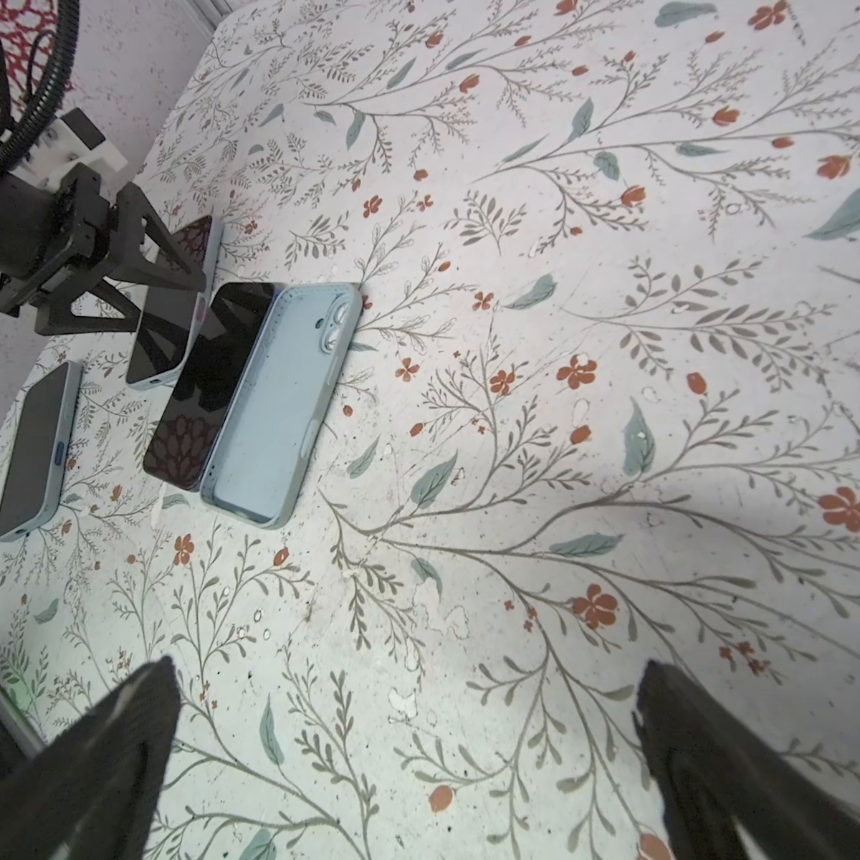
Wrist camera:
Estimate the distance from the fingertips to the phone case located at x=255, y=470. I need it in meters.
0.23 metres

